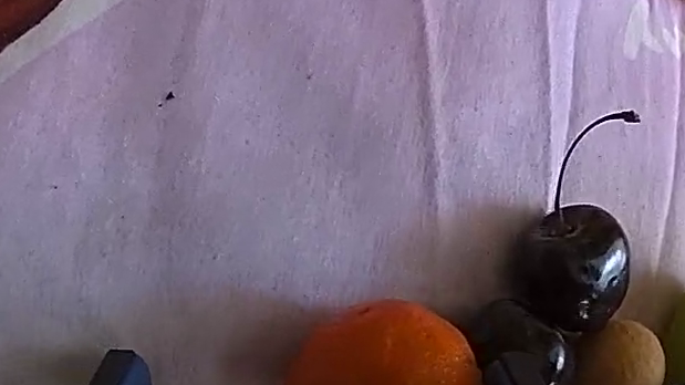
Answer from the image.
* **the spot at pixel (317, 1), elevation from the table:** 0.00 m
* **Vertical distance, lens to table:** 0.13 m
